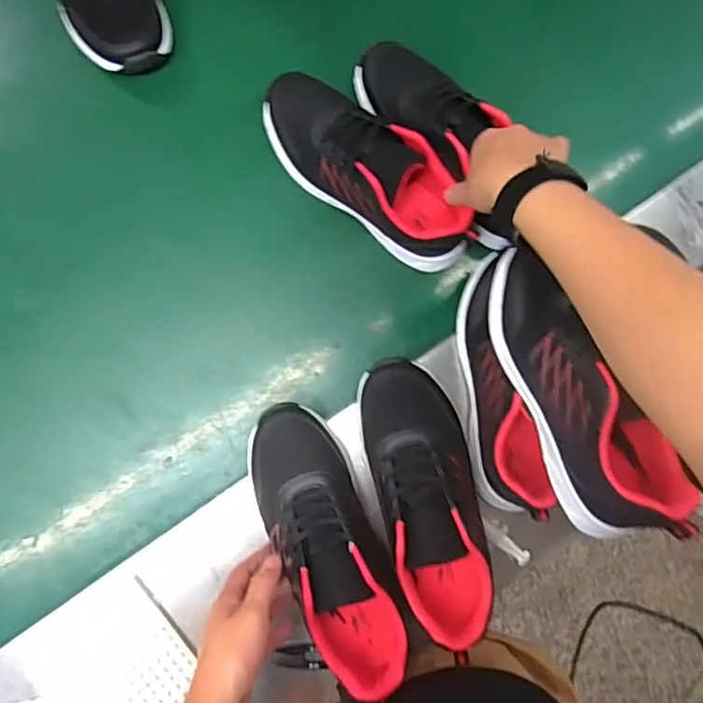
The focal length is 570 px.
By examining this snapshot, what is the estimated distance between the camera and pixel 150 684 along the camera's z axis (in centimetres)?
54.4

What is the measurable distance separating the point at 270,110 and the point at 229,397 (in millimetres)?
309

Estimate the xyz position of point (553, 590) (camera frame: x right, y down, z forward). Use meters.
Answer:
(0.468, 0.552, 1.326)

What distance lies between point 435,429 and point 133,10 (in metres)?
0.528

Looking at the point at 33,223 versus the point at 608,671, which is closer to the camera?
the point at 33,223

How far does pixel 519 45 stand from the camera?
2.514 ft

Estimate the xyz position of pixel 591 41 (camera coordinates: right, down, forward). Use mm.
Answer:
(316, -409, 728)

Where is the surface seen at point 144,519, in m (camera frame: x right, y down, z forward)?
(-0.213, 0.173, 0.591)

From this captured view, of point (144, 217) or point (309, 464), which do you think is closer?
point (309, 464)

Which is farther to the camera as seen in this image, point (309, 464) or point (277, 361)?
point (277, 361)

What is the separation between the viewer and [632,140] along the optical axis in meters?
0.728

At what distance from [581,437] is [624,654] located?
3.902ft

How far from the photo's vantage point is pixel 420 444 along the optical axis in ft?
1.706

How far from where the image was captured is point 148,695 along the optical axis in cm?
54.3

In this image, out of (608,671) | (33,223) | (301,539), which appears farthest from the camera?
(608,671)

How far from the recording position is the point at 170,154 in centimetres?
61.5

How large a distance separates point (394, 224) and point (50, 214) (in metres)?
0.370

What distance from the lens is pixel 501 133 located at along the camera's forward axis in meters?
0.441

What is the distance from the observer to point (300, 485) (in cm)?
52.0

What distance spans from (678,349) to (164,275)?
0.508 m

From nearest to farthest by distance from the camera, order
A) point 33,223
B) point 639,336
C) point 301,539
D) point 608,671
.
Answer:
point 639,336, point 301,539, point 33,223, point 608,671

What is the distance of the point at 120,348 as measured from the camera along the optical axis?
0.612 meters

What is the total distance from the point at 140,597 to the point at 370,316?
14.35 inches
